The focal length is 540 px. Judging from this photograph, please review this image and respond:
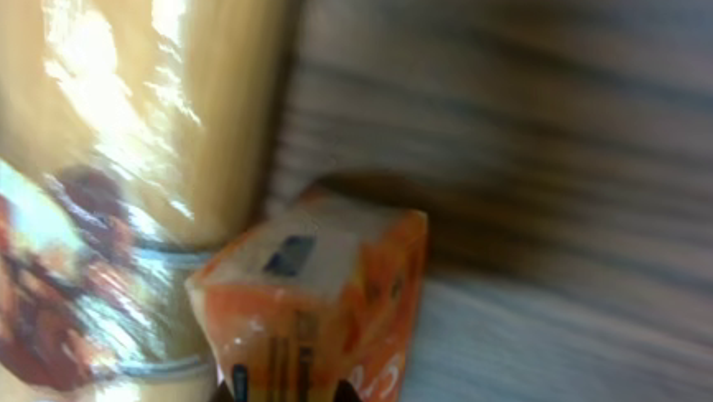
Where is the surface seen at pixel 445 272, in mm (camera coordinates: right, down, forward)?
(18, 15, 115)

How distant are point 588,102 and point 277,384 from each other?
0.238ft

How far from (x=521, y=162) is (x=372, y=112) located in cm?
3.0

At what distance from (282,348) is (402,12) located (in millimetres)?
67

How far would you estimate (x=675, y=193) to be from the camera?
0.329ft

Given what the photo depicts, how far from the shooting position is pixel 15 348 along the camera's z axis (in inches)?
4.40

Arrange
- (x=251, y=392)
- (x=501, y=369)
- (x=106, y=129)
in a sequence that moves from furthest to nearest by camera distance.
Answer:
(x=501, y=369) > (x=106, y=129) > (x=251, y=392)

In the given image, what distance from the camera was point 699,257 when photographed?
10.2cm

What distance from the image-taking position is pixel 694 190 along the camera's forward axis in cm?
9.9

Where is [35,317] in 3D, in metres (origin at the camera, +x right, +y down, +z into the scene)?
(-0.069, 0.025, 0.107)

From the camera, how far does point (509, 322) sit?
4.51 inches

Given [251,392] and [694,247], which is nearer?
[251,392]

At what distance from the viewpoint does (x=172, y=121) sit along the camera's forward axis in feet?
0.304

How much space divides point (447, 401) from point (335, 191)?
54 millimetres

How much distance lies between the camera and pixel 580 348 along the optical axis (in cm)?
11.2

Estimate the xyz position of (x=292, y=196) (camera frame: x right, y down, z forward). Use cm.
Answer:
(-1.5, -0.1, 12.0)

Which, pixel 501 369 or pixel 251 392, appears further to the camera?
pixel 501 369

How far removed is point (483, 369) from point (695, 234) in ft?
0.157

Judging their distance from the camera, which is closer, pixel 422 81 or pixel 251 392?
pixel 251 392

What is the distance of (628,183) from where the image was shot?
0.102 metres

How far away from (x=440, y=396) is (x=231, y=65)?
0.280 ft

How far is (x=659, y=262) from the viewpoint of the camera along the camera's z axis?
0.104 m

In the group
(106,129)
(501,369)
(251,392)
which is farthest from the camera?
(501,369)
